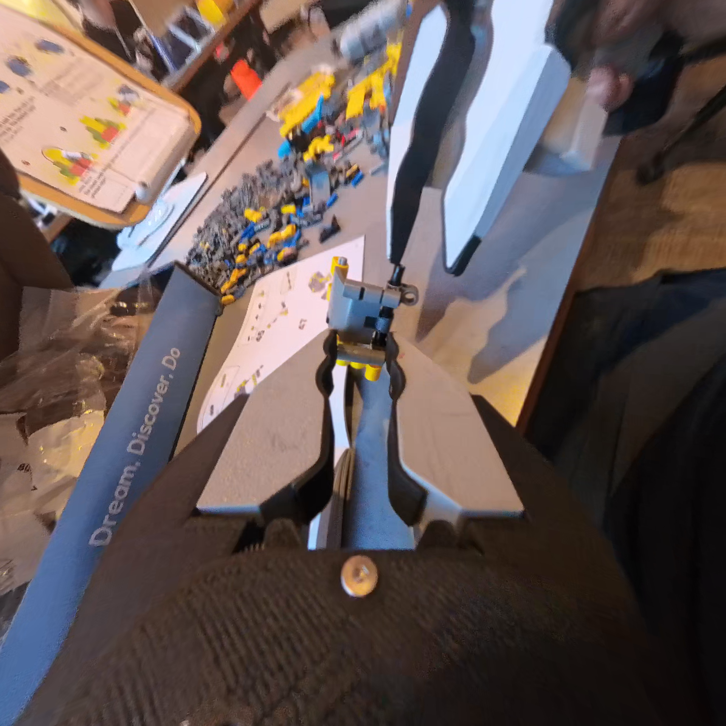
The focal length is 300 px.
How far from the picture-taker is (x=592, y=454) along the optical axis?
20.7 centimetres

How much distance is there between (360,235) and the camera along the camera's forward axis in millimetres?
269

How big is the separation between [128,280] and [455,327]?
58.5 cm

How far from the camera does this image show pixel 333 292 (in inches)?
5.63

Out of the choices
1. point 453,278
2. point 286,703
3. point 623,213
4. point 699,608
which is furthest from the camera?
point 623,213

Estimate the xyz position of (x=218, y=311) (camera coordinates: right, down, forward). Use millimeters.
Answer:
(-152, -55, 320)

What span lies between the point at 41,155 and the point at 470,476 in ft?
2.014

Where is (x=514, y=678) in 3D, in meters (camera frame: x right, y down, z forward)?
(0.020, 0.041, 0.040)

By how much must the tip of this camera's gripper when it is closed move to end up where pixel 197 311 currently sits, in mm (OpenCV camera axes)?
(-163, -36, 149)

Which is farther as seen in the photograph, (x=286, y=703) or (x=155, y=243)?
(x=155, y=243)

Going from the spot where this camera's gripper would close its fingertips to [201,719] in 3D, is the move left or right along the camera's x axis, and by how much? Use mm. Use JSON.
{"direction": "left", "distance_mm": 19}

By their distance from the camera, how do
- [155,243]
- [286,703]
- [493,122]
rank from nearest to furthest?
1. [286,703]
2. [493,122]
3. [155,243]

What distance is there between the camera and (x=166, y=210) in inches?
22.93

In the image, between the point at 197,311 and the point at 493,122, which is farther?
the point at 197,311

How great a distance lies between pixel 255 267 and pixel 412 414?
0.292 metres

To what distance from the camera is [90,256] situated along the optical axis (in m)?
1.523

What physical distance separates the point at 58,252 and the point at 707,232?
240.3 cm

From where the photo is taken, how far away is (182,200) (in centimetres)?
57.8

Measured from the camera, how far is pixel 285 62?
0.717 meters

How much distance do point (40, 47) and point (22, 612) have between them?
0.718 m

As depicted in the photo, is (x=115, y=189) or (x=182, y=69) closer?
(x=115, y=189)

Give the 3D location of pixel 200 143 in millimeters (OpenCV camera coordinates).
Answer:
(-1157, -1567, 2171)

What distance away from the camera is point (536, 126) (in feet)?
0.313

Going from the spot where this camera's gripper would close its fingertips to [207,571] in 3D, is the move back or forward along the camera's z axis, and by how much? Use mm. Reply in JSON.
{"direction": "back", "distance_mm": 102}

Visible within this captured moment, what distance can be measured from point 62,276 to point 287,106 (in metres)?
0.475

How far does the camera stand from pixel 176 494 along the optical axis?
66 millimetres

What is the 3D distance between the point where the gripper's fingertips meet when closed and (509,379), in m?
0.078
